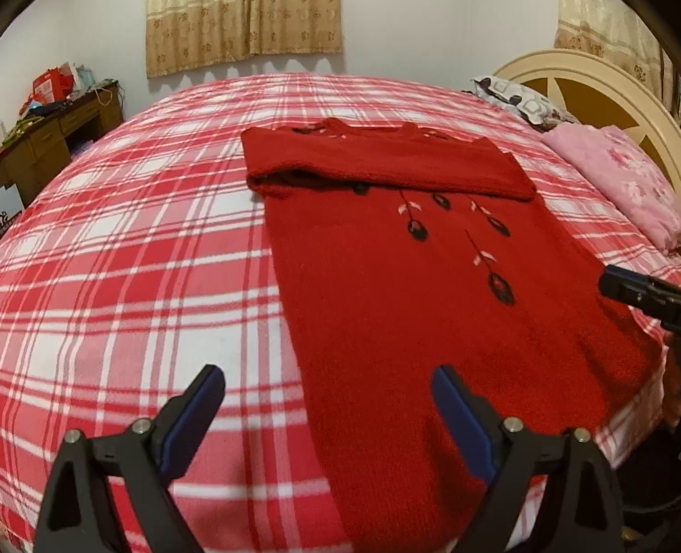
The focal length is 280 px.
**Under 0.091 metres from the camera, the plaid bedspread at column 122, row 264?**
No

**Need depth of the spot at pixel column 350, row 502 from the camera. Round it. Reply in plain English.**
It's roughly 0.10 metres from the lens.

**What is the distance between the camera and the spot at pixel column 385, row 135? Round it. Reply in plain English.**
Looks like 0.38 metres.

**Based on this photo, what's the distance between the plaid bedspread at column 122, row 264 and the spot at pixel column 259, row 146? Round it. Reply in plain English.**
I'd say 0.20 metres.

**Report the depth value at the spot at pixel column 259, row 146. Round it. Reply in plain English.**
The depth is 0.29 metres.

